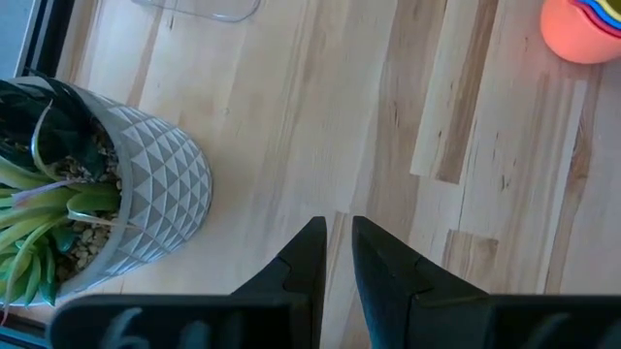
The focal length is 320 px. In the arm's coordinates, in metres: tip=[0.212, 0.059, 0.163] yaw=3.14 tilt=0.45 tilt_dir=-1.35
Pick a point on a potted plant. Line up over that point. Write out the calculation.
Potted plant: pixel (107, 174)
Where the gripper would land: (346, 216)
Offset right in the image ≈ -0.133 m
Offset up in the image ≈ 0.027 m
Image right, in the arm's axes = (cos(yaw), sin(yaw)) = (cos(3.14), sin(3.14)) = (-1.000, 0.002)
Image up, in the arm's axes = (-sin(yaw), cos(yaw)) = (-0.002, -1.000)
Move = offset right × image right + offset up × image up = -0.133 × (-1.000, 0.002) + 0.027 × (-0.002, -1.000) = (0.133, -0.027) m
Target = tip + move = (0.212, 0.059) + (0.133, -0.027) = (0.345, 0.032) m
Distance to move = √(0.133² + (-0.027)²) = 0.136 m
Lined up before the move (within 0.02 m)? 0.136 ≥ 0.02, so no
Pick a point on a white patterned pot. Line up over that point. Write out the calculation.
White patterned pot: pixel (165, 174)
Where the gripper would land: (346, 216)
Offset right in the image ≈ -0.118 m
Offset up in the image ≈ 0.031 m
Image right, in the arm's axes = (cos(yaw), sin(yaw)) = (cos(3.14), sin(3.14)) = (-1.000, 0.002)
Image up, in the arm's axes = (-sin(yaw), cos(yaw)) = (-0.002, -1.000)
Move = offset right × image right + offset up × image up = -0.118 × (-1.000, 0.002) + 0.031 × (-0.002, -1.000) = (0.118, -0.031) m
Target = tip + move = (0.212, 0.059) + (0.118, -0.031) = (0.330, 0.028) m
Distance to move = √(0.118² + (-0.031)²) = 0.122 m
Lined up before the move (within 0.02 m)? 0.122 ≥ 0.02, so no
